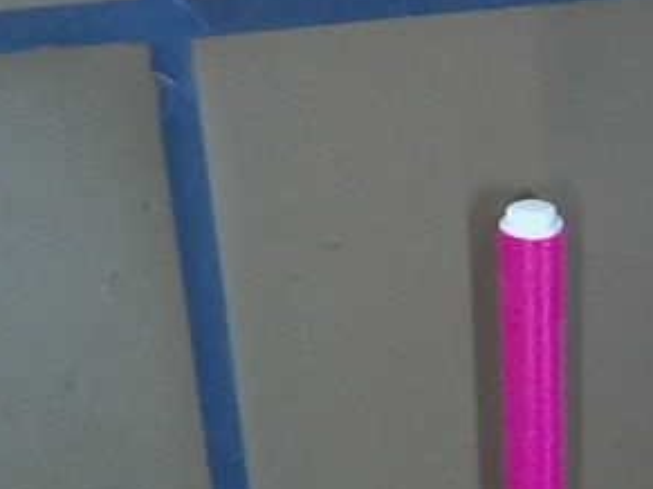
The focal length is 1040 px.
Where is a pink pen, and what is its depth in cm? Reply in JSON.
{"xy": [532, 232], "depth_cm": 24.8}
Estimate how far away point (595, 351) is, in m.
0.269
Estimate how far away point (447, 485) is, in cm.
27.9
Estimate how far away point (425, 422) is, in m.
0.273
